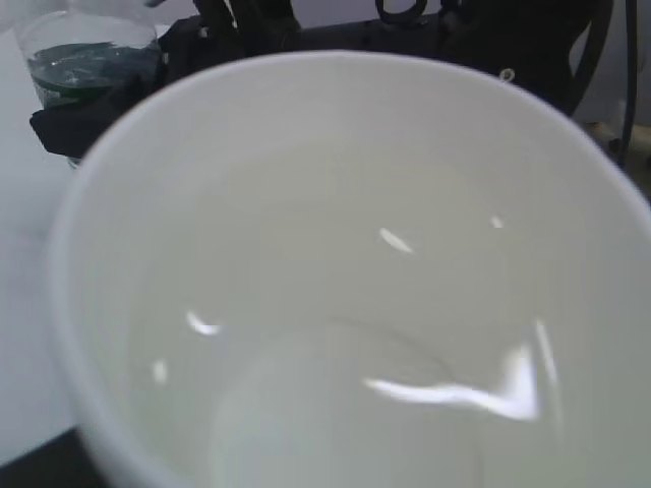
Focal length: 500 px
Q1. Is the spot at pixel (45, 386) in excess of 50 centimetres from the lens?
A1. no

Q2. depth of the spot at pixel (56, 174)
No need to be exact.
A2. approximately 35 centimetres

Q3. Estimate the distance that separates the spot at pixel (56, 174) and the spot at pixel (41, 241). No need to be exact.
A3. approximately 7 centimetres

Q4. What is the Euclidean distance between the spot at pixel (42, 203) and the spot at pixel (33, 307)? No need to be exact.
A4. approximately 9 centimetres

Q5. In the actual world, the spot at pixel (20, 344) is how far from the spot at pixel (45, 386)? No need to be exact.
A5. approximately 3 centimetres

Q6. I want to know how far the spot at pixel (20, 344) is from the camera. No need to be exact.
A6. approximately 25 centimetres

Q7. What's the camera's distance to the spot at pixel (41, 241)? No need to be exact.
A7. approximately 31 centimetres

